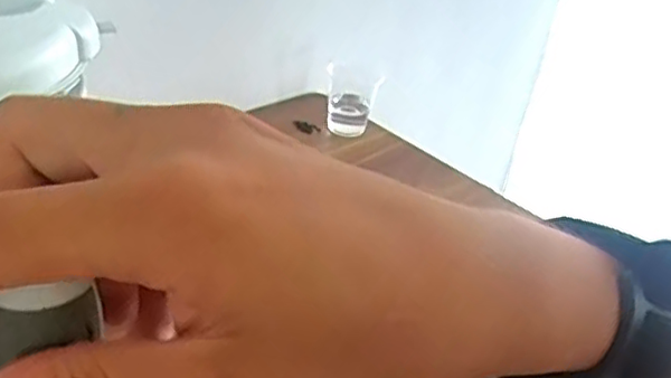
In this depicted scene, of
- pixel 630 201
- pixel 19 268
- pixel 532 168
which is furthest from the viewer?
pixel 532 168

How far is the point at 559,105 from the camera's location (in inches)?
58.16

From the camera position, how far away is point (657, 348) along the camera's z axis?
19.0cm

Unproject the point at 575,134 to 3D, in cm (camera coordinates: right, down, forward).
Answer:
(49.1, -11.1, 140.7)

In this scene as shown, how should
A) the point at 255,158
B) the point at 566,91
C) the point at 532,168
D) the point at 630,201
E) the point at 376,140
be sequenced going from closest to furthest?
the point at 255,158, the point at 376,140, the point at 630,201, the point at 566,91, the point at 532,168

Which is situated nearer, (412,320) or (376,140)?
(412,320)

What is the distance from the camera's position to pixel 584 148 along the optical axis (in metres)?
1.342

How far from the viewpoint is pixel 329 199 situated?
152 millimetres

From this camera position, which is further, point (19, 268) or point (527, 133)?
point (527, 133)

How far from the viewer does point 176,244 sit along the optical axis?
13.4 cm

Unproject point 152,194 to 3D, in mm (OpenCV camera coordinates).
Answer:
(-36, 1, 134)

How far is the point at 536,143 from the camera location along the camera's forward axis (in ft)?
5.197

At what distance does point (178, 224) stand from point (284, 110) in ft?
2.535

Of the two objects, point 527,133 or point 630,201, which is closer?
point 630,201

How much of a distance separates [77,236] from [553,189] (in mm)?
1442

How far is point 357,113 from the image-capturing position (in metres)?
0.875

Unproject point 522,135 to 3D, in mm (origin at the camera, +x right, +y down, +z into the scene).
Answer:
(450, -128, 1653)

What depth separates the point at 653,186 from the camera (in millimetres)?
1139

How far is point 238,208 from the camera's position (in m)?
0.138

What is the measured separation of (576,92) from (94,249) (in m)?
1.389

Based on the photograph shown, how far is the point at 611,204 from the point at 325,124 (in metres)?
0.639

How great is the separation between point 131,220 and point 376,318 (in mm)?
54

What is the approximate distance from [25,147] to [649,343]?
16.8 cm
